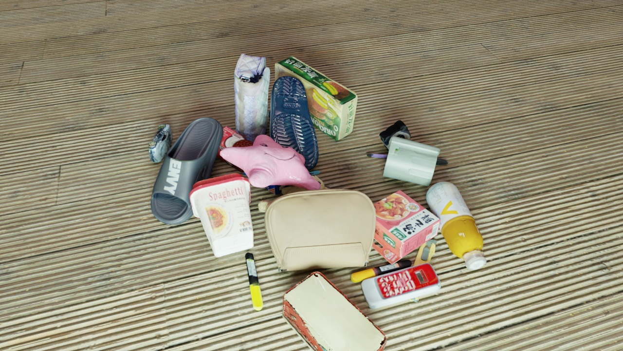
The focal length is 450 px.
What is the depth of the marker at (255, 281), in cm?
80.7
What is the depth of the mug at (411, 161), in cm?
96.7
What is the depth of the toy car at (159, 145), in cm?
103.7
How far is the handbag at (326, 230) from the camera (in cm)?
83.1
